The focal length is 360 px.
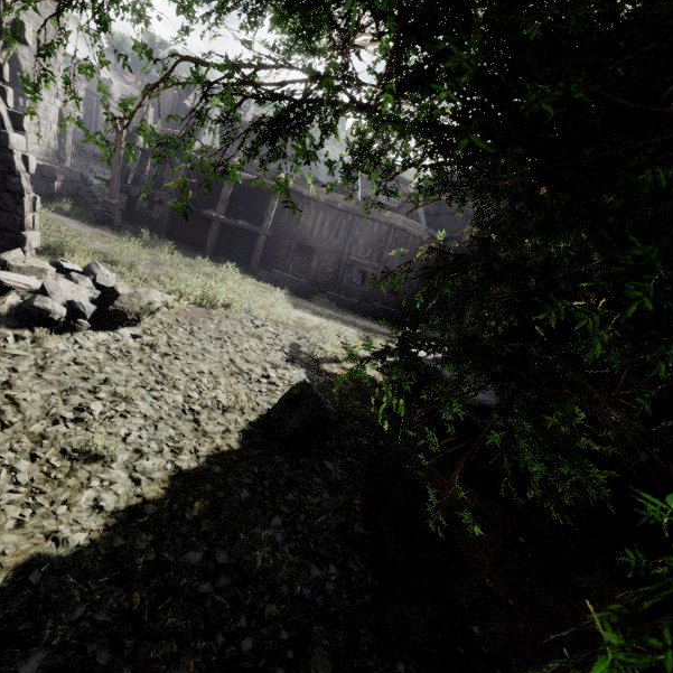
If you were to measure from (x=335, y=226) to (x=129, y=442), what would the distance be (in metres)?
18.3

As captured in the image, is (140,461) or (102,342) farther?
(102,342)

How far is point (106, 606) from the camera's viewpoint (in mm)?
3220

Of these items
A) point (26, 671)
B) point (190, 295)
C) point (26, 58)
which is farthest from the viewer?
point (26, 58)

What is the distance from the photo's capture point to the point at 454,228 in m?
24.5

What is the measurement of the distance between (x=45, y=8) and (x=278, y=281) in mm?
16063

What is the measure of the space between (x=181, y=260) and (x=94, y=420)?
10892 mm

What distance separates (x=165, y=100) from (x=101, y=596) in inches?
2323

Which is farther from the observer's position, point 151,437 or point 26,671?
point 151,437

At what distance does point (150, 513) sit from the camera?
163 inches

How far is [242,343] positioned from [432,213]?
22896 mm

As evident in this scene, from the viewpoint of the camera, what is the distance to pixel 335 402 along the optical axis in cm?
836

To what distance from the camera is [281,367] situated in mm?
8993

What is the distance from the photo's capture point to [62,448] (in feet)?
14.8

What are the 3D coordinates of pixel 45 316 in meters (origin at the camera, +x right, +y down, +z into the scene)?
(-5.08, -0.36, 6.28)

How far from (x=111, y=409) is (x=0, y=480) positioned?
63.5 inches

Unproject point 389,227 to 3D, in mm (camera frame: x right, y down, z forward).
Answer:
(3198, -6619, 21751)

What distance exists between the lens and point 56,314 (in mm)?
6421

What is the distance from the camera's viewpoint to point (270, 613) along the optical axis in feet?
11.9

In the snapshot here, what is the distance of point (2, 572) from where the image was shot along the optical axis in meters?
3.17

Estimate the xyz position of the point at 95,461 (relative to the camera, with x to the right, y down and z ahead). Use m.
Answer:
(-3.02, 1.57, 4.51)

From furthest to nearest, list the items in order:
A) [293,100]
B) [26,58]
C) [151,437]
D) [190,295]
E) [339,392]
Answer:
[26,58]
[190,295]
[339,392]
[151,437]
[293,100]

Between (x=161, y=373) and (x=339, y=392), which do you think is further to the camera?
(x=339, y=392)
